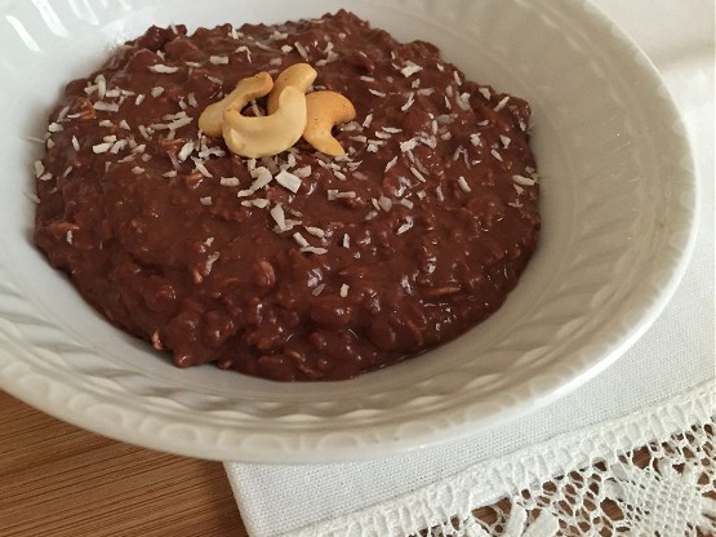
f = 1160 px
Operator: Depth of the cashew nut located at 266,127 from the viewer, in metres?
Robot: Approximately 0.316 metres
Operator: How far is the chocolate porridge located at 287,196 from me, looking through this camera, in metres?
Robot: Approximately 0.308 metres
Operator: Work out how far the point at 618,285 is from the camera's viewpoint. (Unit: metres)
Robot: Approximately 0.289 metres
